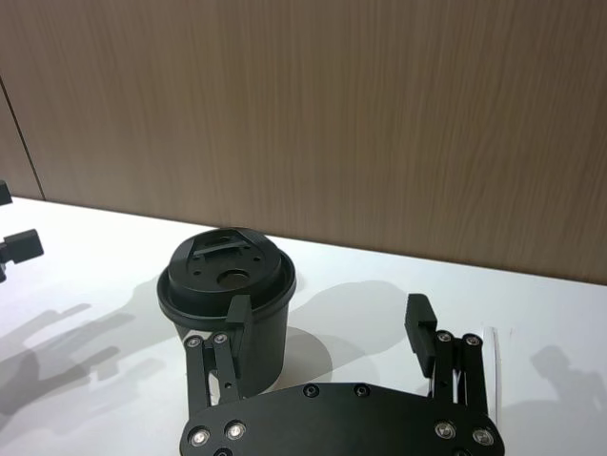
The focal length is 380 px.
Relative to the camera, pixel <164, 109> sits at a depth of 45 centimeters.
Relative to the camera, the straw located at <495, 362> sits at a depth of 31 centimeters.
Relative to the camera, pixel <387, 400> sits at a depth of 11 centimeters.
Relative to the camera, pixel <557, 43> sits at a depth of 30 centimeters.
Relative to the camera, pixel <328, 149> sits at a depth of 41 centimeters.
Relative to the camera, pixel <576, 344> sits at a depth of 32 centimeters.
